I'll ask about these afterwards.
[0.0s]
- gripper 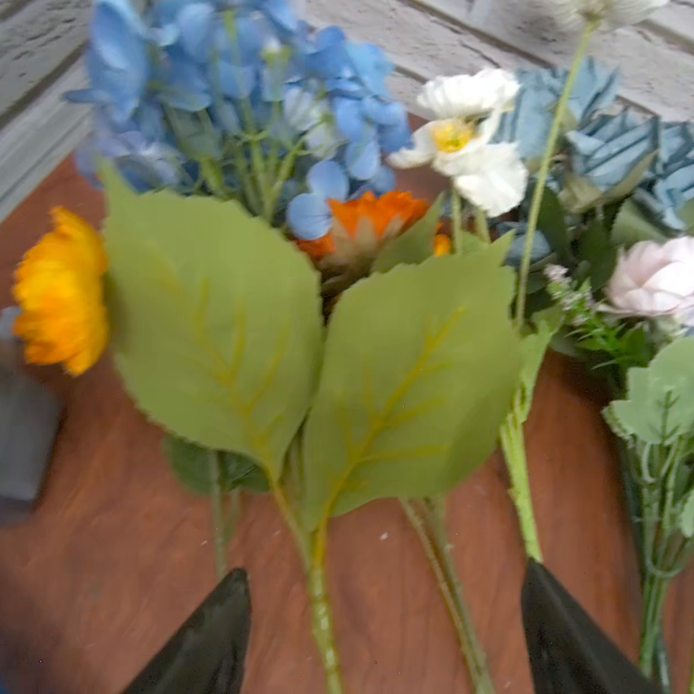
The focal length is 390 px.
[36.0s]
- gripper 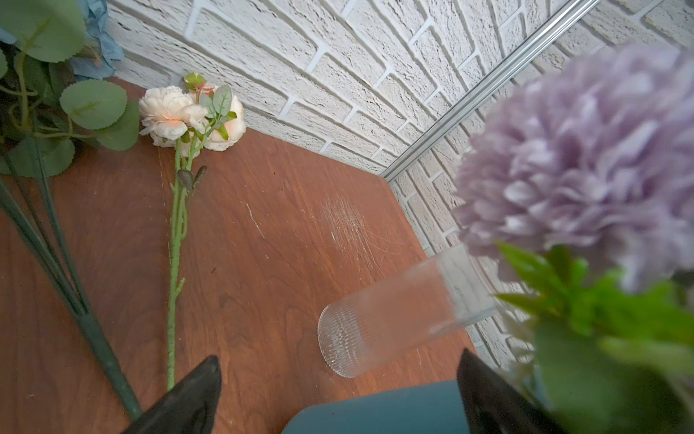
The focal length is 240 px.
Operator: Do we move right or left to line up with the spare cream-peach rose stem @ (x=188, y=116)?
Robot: left
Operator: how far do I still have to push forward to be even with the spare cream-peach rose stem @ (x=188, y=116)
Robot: approx. 23.6 centimeters
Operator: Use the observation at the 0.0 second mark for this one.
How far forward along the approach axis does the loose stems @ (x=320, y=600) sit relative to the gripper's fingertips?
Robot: approx. 4.9 centimeters
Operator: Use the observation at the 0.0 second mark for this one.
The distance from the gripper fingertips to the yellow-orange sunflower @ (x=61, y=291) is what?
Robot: approx. 15.4 centimeters
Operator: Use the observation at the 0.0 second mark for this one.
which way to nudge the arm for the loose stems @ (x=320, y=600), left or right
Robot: left
